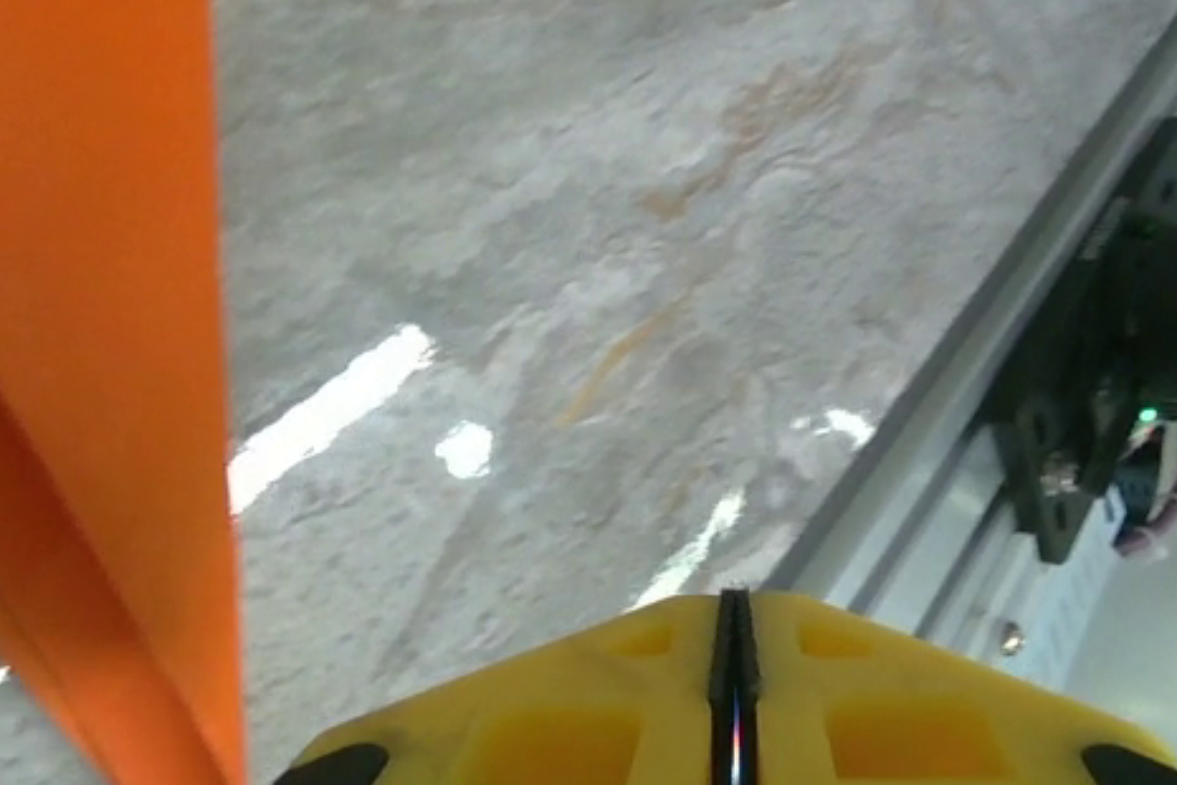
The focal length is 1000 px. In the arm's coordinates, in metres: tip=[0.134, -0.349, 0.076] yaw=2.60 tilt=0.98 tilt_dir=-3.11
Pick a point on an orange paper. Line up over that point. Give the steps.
Orange paper: pixel (59, 213)
Where the gripper would land: (357, 535)
Offset right in the picture ≈ -0.037 m
Offset up in the picture ≈ 0.042 m
Picture right, in the arm's axes = (cos(yaw), sin(yaw)) = (cos(2.60), sin(2.60)) = (-0.857, 0.516)
Picture up, in the arm's axes = (-sin(yaw), cos(yaw)) = (-0.516, -0.857)
Move = offset right * picture right + offset up * picture up = -0.037 * (-0.857, 0.516) + 0.042 * (-0.516, -0.857) = (0.010, -0.055) m
Target = tip + move = (0.134, -0.349) + (0.010, -0.055) = (0.144, -0.404) m
Distance to move = sqrt(0.010^2 + (-0.055)^2) = 0.056 m
Lined up before the move (within 0.02 m)? 0.056 >= 0.02, so no
